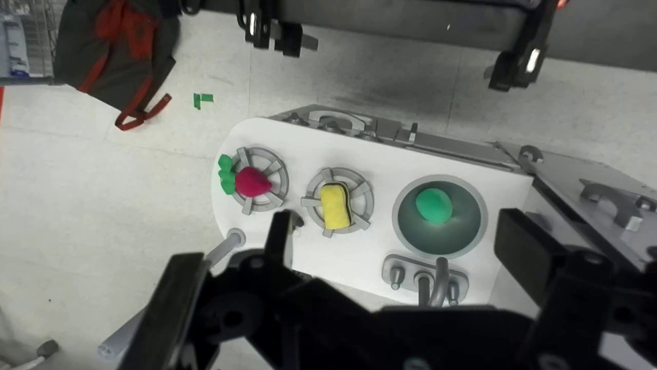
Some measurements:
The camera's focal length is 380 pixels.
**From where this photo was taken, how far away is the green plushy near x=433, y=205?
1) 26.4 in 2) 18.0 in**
1

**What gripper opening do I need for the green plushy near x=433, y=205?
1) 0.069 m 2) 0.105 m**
1

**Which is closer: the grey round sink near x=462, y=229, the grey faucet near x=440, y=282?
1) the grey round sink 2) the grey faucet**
2

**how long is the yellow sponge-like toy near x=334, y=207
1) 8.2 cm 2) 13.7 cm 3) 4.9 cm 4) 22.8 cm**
1

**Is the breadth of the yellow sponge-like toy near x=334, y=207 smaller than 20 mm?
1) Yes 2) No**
2

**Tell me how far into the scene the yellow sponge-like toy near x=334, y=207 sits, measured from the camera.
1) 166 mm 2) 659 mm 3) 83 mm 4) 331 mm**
2

